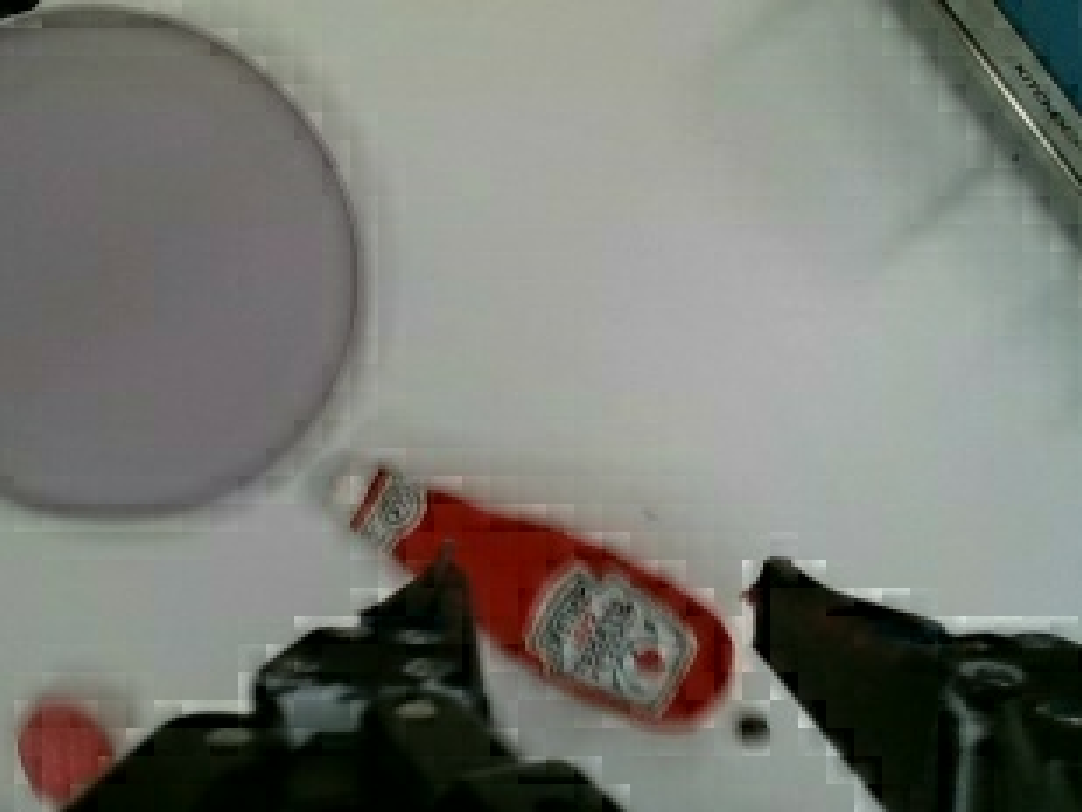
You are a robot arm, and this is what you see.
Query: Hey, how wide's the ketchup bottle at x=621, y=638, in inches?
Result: 2.4 in.
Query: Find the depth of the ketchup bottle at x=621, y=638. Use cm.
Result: 49.4 cm.
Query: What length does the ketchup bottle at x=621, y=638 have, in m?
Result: 0.198 m.
